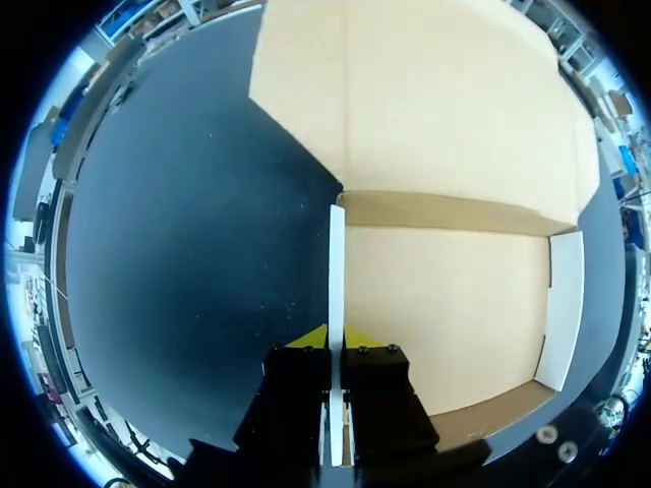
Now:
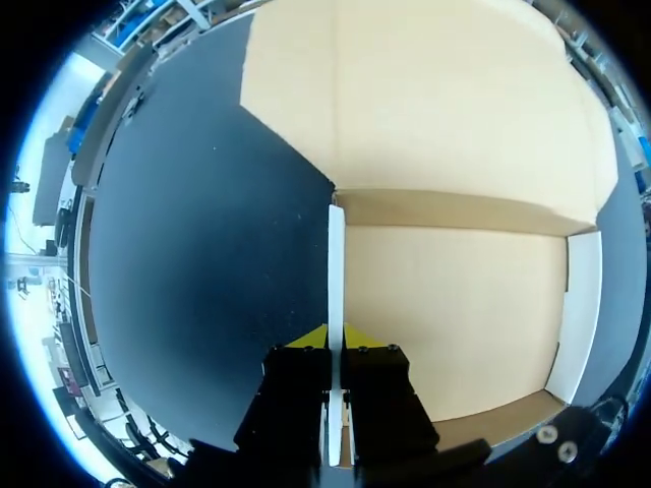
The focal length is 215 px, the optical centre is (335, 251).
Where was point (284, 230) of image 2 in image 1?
[288, 227]
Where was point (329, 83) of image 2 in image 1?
[334, 88]
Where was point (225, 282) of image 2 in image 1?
[222, 280]
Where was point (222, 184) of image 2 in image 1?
[220, 179]
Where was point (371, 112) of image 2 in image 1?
[375, 119]
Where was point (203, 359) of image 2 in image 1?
[196, 362]
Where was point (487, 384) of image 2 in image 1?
[479, 375]
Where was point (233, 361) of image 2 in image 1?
[229, 363]
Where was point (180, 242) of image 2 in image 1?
[171, 237]
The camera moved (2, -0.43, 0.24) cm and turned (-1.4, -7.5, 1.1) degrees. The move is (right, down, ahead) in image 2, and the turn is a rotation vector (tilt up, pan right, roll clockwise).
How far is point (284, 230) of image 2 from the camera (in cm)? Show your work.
Same point in image 1: (288, 227)
Lens distortion: small
With the camera's turn undone = (288, 227) rotated by (1.4, 7.5, -1.1) degrees = (316, 223)
Parallax in x = 316 - 284 = 32 px
Pixels from centre = 316 - 335 = -19 px
Depth = (focal length × move right - pixels from centre × move ahead) / parallax = (215 × 2 - (-19) × 0.24) / 32 = (430 - (-4.56)) / 32 = 434.56 / 32 = 13.6 cm
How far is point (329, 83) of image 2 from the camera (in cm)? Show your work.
Same point in image 1: (334, 88)
Lens distortion: too large to triangulate
Estimated depth ≈ 13.3 cm
